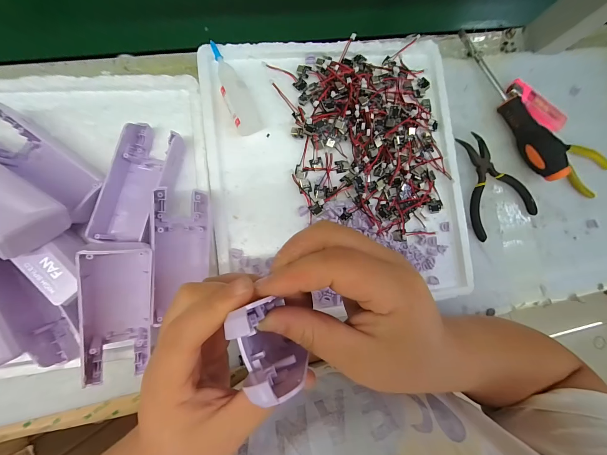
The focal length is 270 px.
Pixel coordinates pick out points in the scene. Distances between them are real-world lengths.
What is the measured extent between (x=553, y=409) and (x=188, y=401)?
26.2cm

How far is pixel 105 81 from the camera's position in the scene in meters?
0.243

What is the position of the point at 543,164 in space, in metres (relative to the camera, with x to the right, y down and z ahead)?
(0.264, -0.069, 0.294)

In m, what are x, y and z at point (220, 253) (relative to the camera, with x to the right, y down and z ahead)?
(-0.077, 0.024, 0.248)

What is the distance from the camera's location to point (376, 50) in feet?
0.920

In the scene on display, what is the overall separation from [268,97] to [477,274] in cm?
30.2

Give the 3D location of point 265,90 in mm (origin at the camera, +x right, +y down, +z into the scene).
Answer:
(-38, -137, 268)

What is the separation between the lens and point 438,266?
0.283m

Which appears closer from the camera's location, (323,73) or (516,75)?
(323,73)

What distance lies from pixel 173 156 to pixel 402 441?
0.877ft

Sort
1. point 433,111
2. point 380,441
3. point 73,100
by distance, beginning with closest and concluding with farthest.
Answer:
point 380,441 < point 73,100 < point 433,111

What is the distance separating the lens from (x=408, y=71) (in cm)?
28.8

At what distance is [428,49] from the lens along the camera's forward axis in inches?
11.26

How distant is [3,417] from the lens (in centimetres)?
23.4

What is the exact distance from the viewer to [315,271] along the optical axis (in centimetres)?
12.6

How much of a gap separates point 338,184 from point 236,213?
0.346ft

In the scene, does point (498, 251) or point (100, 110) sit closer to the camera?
point (100, 110)

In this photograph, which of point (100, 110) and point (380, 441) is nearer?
point (380, 441)

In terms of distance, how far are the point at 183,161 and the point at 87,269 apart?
118 mm

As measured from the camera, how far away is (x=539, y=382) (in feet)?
0.717

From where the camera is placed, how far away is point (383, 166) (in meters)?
0.269

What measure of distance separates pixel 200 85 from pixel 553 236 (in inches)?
16.84

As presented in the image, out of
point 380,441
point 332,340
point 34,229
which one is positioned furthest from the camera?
point 34,229
